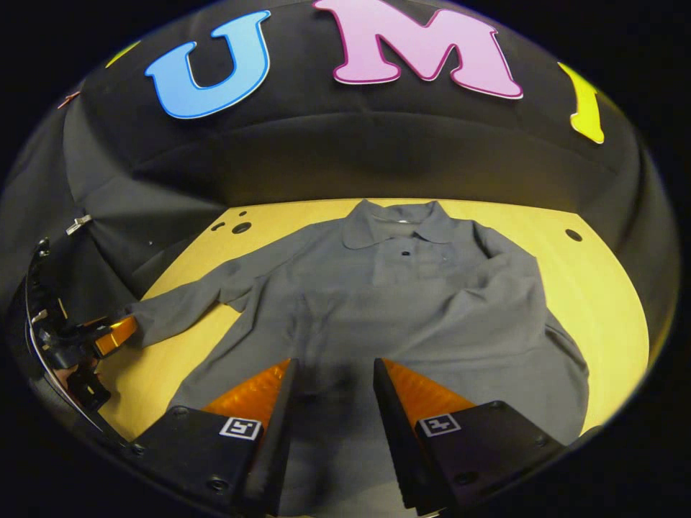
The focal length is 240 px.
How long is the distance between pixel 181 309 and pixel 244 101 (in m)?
0.47

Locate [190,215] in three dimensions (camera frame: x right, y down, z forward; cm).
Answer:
(-47.9, -15.9, 59.4)

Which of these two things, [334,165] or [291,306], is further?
[334,165]

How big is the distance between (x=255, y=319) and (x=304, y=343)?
10.7 cm

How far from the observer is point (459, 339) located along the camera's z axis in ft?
0.78

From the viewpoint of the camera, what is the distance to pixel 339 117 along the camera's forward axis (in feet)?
1.24

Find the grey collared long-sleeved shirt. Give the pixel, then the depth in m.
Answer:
(393, 303), 0.305 m

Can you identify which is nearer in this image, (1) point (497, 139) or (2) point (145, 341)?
(2) point (145, 341)

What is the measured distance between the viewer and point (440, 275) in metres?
0.34

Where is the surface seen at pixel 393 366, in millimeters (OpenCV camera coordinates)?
(31, 76, 129)

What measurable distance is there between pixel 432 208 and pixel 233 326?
476mm

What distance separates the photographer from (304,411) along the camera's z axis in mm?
194

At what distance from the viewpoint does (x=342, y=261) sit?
0.40 metres

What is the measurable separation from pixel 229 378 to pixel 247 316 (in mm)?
110

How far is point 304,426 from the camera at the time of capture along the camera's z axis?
178 millimetres

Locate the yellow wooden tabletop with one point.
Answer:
(593, 287)

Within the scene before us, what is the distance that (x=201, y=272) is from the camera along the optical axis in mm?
443

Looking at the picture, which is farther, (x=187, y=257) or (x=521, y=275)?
(x=187, y=257)

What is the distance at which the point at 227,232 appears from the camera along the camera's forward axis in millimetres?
562
